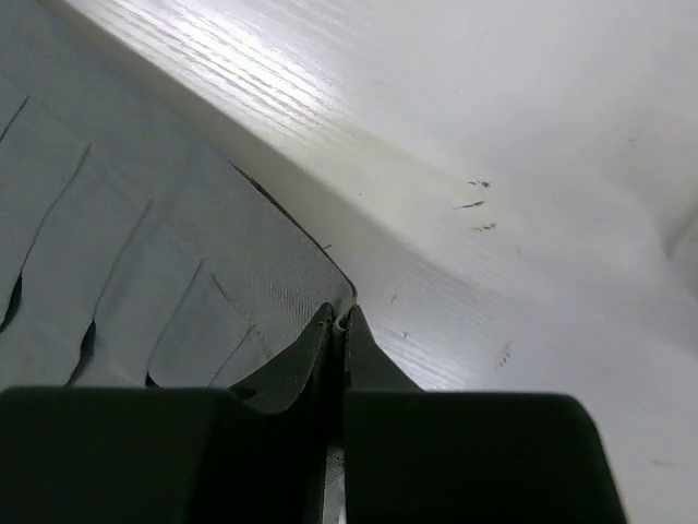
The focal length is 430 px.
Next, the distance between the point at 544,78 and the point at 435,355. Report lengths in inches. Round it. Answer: 6 inches.
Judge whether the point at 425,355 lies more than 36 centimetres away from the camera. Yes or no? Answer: No.
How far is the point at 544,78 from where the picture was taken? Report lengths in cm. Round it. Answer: 20 centimetres.
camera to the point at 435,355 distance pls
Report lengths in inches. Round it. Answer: 10 inches.
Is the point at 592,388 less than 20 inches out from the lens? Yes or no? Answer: Yes.
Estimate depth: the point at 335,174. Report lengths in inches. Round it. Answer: 9 inches.
